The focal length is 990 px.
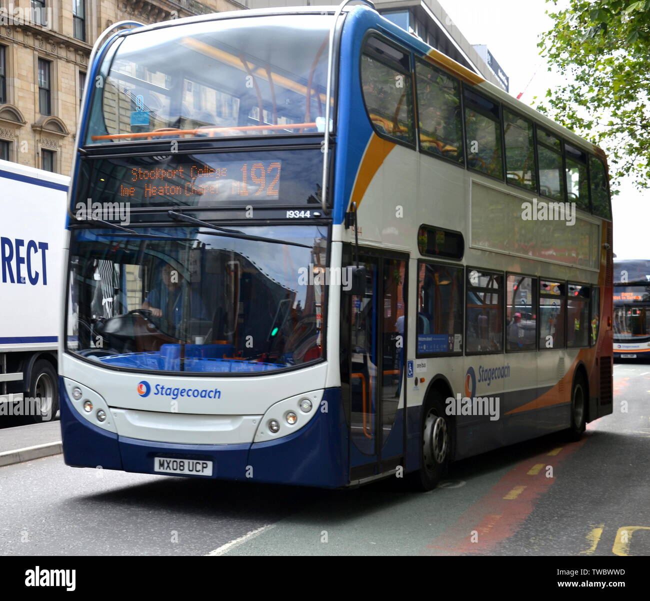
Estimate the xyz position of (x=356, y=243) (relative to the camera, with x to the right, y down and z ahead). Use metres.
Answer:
(0.23, -0.42, 7.43)

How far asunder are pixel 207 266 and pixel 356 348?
1.34 meters

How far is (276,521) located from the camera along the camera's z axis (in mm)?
7648

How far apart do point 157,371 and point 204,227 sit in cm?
119

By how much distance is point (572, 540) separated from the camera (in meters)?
7.41

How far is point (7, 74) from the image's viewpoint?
32156mm

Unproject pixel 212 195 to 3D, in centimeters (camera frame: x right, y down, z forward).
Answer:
(-89, -83, 784)

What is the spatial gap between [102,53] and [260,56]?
1.60 metres

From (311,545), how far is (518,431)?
5.57 meters

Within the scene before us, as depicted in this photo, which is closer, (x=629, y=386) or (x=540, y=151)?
(x=540, y=151)

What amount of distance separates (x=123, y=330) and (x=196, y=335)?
2.12ft

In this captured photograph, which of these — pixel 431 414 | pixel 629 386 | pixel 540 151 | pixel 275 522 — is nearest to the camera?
pixel 275 522

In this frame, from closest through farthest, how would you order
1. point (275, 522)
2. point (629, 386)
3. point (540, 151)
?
point (275, 522), point (540, 151), point (629, 386)

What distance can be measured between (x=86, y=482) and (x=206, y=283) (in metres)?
2.80

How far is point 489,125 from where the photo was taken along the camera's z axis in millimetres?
10953

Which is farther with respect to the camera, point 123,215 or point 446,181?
point 446,181

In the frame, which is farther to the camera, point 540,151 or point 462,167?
point 540,151

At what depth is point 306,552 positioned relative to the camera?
6629mm

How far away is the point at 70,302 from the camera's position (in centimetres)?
821

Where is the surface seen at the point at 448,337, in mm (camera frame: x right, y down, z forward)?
(1216, 366, 9758)

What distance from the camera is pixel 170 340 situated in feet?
25.7

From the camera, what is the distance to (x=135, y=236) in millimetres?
8023

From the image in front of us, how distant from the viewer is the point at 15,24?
105 feet
